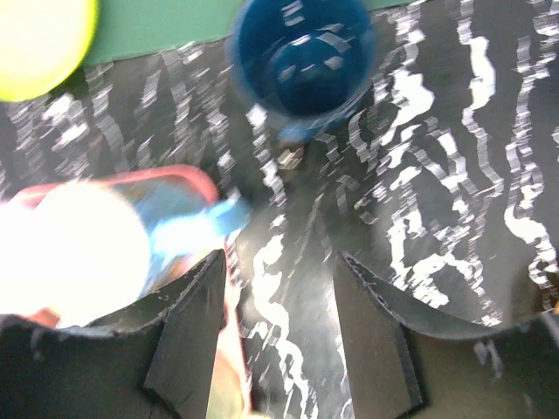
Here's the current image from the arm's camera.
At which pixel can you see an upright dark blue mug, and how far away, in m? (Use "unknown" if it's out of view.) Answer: 301,61, 0.272 metres
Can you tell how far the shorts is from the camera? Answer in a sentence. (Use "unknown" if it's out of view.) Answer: unknown
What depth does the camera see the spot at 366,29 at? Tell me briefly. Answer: Somewhere near 0.195 metres.
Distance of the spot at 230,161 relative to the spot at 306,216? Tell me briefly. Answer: 0.082 metres
